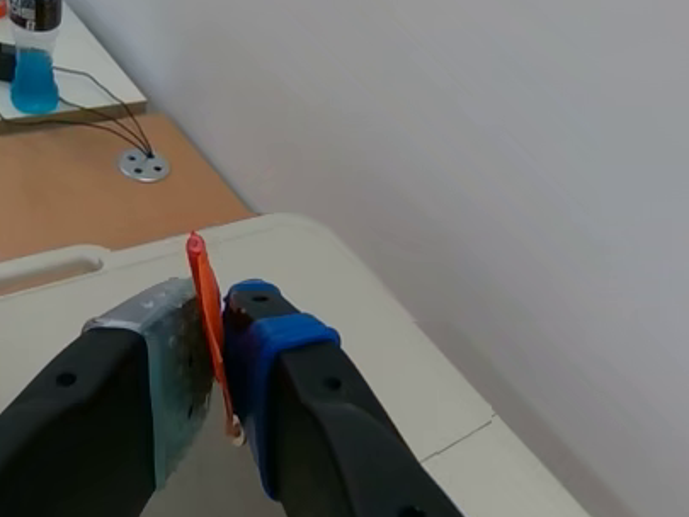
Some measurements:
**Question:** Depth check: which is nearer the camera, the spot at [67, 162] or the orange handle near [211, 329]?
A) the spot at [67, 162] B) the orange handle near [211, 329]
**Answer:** B

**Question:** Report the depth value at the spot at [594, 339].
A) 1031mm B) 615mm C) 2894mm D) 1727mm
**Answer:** B

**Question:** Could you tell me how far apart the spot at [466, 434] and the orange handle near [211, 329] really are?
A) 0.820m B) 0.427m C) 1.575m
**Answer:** B

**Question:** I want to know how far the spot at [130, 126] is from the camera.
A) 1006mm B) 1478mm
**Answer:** A

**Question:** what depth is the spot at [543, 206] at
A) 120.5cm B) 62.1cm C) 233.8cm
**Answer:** B

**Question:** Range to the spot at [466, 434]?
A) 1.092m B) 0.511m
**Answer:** B

